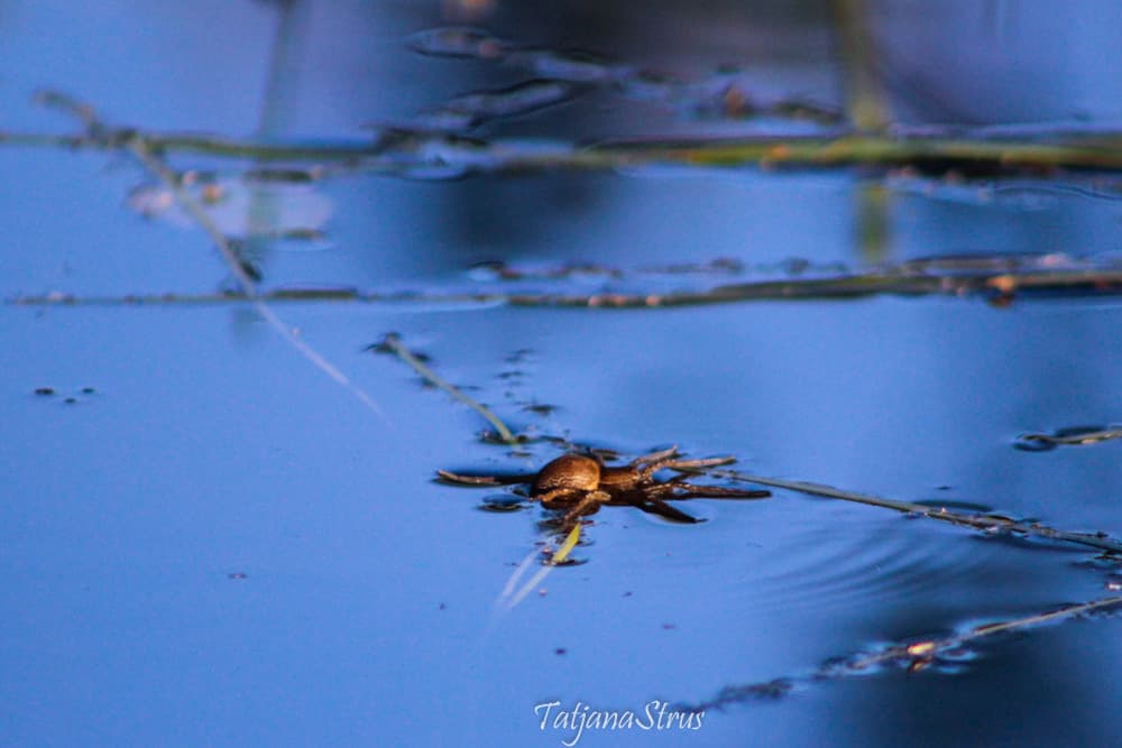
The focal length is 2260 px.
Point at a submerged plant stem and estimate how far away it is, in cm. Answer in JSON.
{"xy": [205, 225], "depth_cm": 37.7}
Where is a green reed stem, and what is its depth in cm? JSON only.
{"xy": [444, 385], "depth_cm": 32.0}
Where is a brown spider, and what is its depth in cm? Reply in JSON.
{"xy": [614, 485], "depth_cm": 29.0}
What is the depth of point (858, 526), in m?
0.286
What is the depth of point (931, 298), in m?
0.357
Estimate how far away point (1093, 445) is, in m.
0.306
